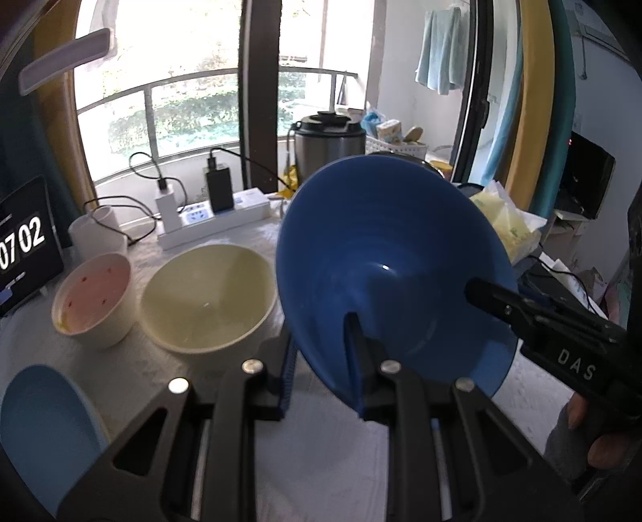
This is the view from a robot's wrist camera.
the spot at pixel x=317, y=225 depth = 14.5 cm
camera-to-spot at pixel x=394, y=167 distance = 15.9 cm
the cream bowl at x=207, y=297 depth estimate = 22.2 cm
